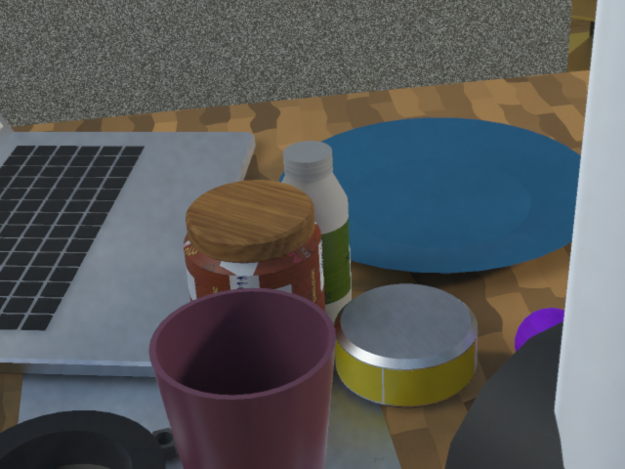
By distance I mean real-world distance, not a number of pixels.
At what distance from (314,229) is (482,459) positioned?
0.899 feet

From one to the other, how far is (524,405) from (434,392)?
24.9cm

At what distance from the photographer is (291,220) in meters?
0.615

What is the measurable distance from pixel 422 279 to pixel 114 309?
0.680ft

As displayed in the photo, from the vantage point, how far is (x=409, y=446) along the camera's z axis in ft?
1.995

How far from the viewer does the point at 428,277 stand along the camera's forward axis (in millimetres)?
754

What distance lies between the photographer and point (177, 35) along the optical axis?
116.7 centimetres

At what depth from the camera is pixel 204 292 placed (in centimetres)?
62.3

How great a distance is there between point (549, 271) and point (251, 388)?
0.276 meters

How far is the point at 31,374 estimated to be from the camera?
0.681 metres

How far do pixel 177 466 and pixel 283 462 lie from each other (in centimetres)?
12.3

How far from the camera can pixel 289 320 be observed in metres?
0.540

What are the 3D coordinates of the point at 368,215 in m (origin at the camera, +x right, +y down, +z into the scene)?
(0.042, -0.014, 0.823)

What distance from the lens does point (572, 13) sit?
2.050 m

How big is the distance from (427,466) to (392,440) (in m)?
0.028

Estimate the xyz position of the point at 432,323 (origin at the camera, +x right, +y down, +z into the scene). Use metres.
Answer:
(0.070, 0.052, 0.645)

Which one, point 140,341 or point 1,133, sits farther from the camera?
point 1,133

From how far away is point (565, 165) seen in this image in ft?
2.802

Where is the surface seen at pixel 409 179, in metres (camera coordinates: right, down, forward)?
(0.077, -0.044, 0.869)
